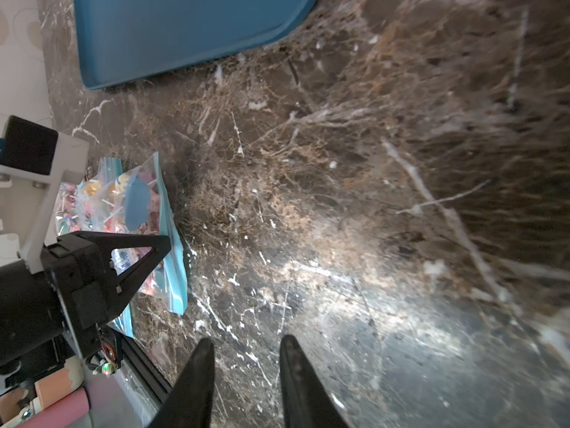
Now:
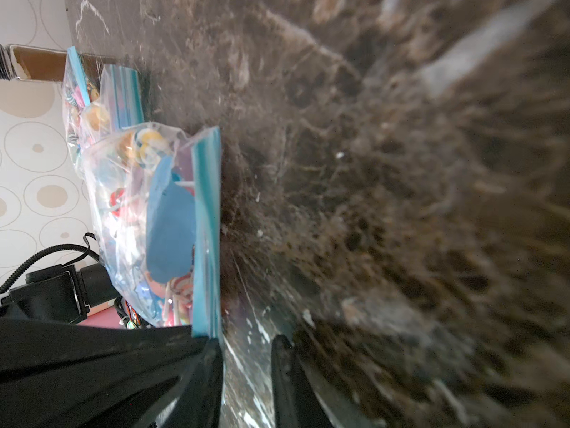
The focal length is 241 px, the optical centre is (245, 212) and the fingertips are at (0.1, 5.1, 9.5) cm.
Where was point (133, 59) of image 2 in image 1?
[118, 153]
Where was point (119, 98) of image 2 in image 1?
[109, 172]
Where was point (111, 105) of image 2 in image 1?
[106, 177]
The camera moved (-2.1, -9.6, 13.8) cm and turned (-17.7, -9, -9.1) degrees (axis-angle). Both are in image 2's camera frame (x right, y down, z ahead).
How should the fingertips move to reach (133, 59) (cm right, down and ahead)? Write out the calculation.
Match in image 1: (118, 153)
Lens distortion: small
With the camera's turn undone = (118, 153) rotated by (17.7, 9, 9.1) degrees = (166, 53)
Parallax in x = 166 - 133 = 33 px
Pixels from centre = 166 - 245 = -79 px
Depth = (focal length × move right - pixels from centre × move ahead) / parallax = (241 × (-2.1) - (-79) × 13.8) / 33 = (-506.1 - (-1090.2)) / 33 = 584.1 / 33 = 17.7 cm
Right of the camera ≈ -8.3 cm
Down from the camera ≈ -10.5 cm
From the fingertips = (right, down, depth) - fingertips = (-8.3, -10.5, 17.7) - (0.1, 5.1, 9.5) = (-8.4, -15.6, 8.2) cm
Between the fingers? no
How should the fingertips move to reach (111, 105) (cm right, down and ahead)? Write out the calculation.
Match in image 1: (106, 177)
Lens distortion: small
With the camera's turn undone = (106, 177) rotated by (17.7, 9, 9.1) degrees = (154, 81)
Parallax in x = 154 - 111 = 43 px
Pixels from centre = 154 - 245 = -91 px
Depth = (focal length × move right - pixels from centre × move ahead) / parallax = (241 × (-2.1) - (-91) × 13.8) / 43 = (-506.1 - (-1255.8)) / 43 = 749.7 / 43 = 17.4 cm
Right of the camera ≈ -9.7 cm
Down from the camera ≈ -7.2 cm
From the fingertips = (right, down, depth) - fingertips = (-9.7, -7.2, 17.4) - (0.1, 5.1, 9.5) = (-9.8, -12.3, 7.9) cm
Between the fingers? no
